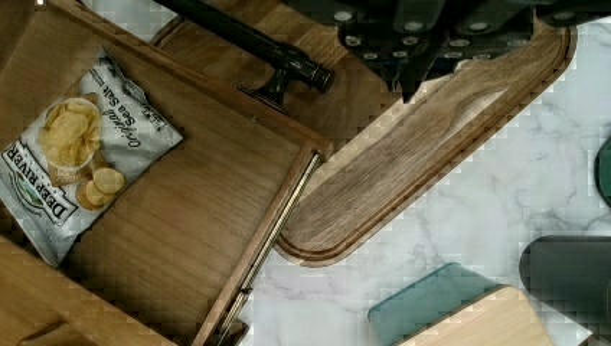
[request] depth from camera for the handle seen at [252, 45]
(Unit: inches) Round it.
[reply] 16 inches
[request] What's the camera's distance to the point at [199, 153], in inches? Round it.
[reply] 18 inches
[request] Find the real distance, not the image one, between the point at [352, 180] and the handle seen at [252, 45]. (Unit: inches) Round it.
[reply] 7 inches
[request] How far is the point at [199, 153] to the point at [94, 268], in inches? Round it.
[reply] 6 inches
